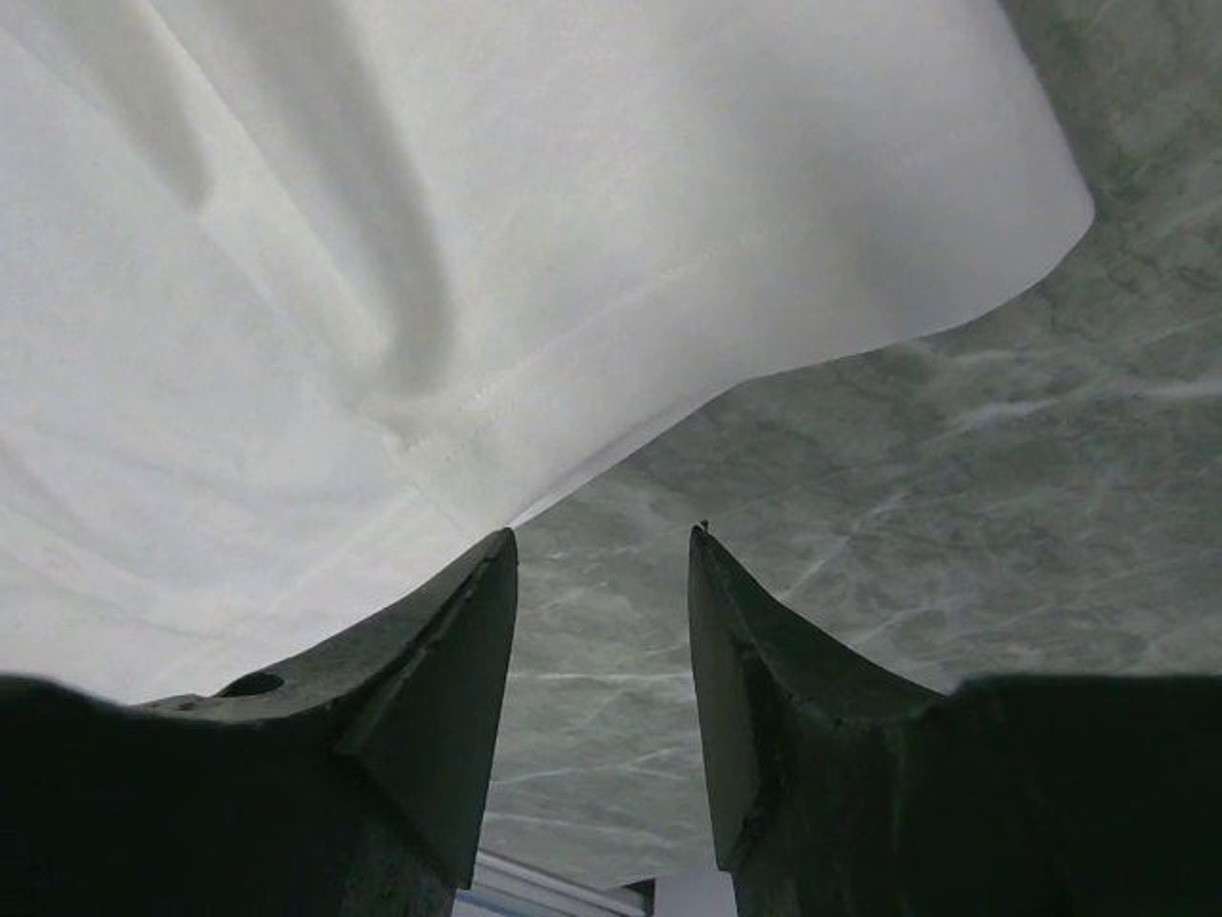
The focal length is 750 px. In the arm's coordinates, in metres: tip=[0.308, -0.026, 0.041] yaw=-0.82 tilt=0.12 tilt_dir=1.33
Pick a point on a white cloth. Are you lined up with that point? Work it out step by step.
White cloth: at (363, 272)
Going straight down, the gripper lands at: (611, 455)
Offset right in the image: about -0.047 m
Offset up in the image: about 0.042 m
Image right, in the arm's axes = (cos(yaw), sin(yaw)) = (cos(-0.82), sin(-0.82)) = (0.682, -0.731)
Image up, in the arm's axes = (-sin(yaw), cos(yaw)) = (0.731, 0.682)
Move = offset right * image right + offset up * image up = -0.047 * (0.682, -0.731) + 0.042 * (0.731, 0.682) = (-0.001, 0.063) m
New position = tip + move = (0.308, -0.026) + (-0.001, 0.063) = (0.307, 0.037) m
Distance to move = sqrt((-0.001)^2 + 0.063^2) = 0.063 m
Lined up (within 0.02 m)? 0.063 >= 0.02, so no
